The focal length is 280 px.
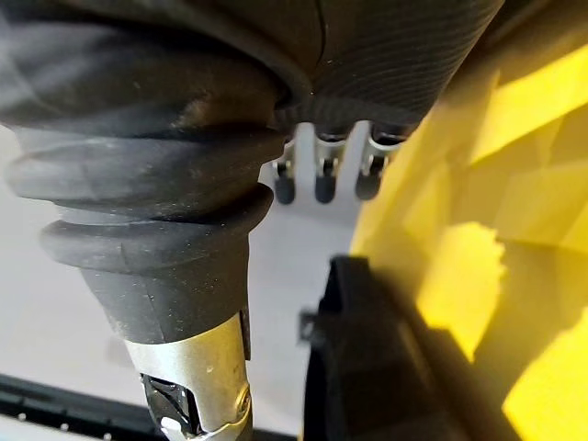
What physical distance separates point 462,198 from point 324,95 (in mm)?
61

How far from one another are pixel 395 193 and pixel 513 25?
92mm

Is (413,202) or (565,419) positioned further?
(413,202)

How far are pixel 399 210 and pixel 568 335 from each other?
93 mm

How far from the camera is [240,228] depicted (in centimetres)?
6.7

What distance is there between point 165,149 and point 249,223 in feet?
0.085

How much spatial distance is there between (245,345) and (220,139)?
0.265ft

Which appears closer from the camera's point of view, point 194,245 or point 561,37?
point 194,245

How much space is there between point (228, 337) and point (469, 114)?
0.160 metres

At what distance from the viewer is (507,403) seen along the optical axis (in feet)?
0.272

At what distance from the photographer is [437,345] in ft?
0.363

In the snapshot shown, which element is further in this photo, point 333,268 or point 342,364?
point 333,268

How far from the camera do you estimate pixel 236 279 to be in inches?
3.24

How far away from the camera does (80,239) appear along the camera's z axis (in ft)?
0.187

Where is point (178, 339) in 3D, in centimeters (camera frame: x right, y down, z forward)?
(-3.2, 3.2, 8.2)

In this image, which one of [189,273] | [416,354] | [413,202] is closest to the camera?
[189,273]

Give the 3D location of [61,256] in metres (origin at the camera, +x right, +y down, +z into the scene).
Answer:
(-0.048, 0.005, 0.059)

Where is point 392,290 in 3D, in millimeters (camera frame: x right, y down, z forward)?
(55, 31, 146)

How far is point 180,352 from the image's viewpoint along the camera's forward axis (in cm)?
8.4

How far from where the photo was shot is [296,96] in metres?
0.063

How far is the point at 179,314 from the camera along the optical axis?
0.251 feet

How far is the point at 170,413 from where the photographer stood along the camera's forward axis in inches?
3.80

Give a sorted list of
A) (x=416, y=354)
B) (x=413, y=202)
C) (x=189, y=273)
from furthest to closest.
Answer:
(x=413, y=202) > (x=416, y=354) > (x=189, y=273)
